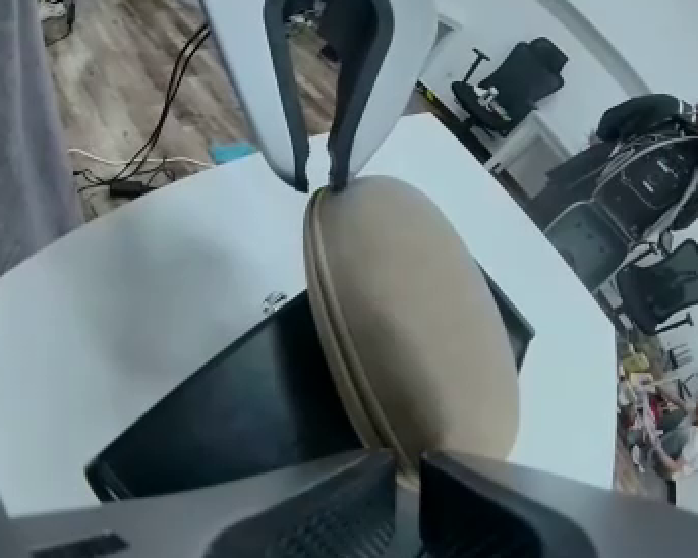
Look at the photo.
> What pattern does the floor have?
The floor has a wood-grain plank pattern.
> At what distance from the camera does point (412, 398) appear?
10.4 cm
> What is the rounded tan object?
It looks like a zippered carrying case.
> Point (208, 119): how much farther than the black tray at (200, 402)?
127.9 cm
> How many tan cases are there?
Just one.
